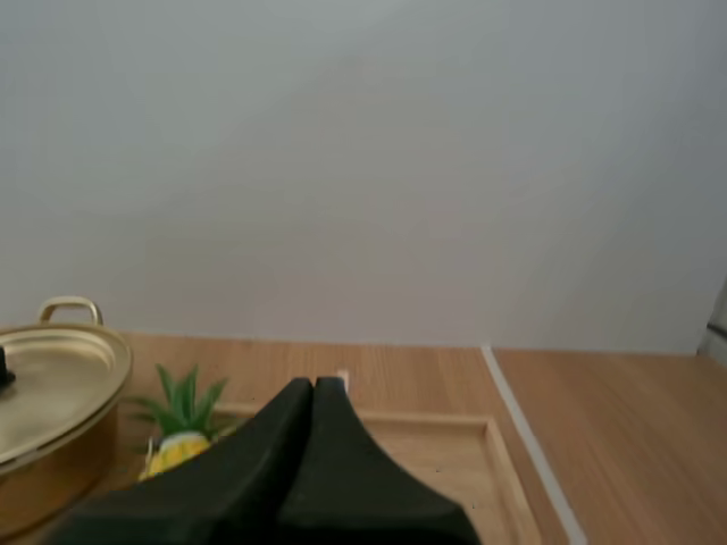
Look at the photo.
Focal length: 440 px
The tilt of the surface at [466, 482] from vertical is 89 deg.
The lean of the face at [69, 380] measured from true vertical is 84 deg.
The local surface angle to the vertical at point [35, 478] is 14 deg.
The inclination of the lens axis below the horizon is 22 deg.
